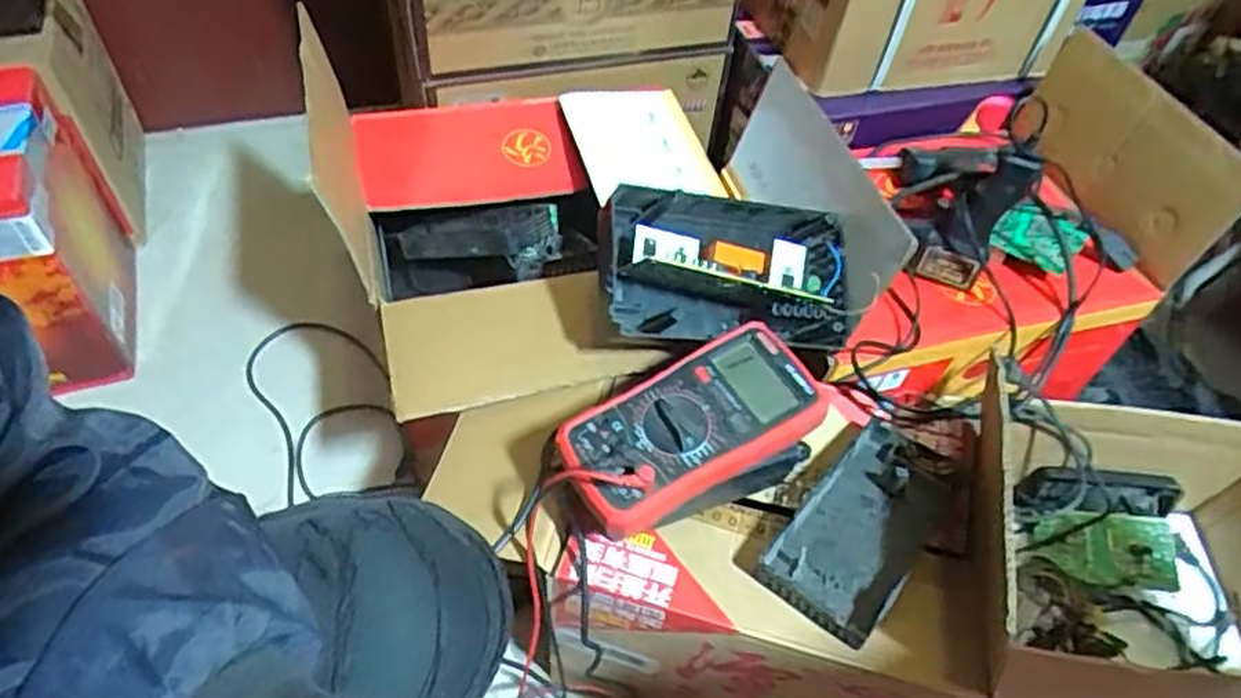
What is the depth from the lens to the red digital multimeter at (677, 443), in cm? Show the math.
Edge pixels: (576, 492), (800, 360)
Actual span across the line of sight ≈ 18.2 cm
Apparent span = √((800 − 576)² + (492 − 360)²) = 260 px
Focal length ≈ 790 px
Distance = focal length × actual span / apparent span = 790 × 18.2 / 260 = 55.3 cm
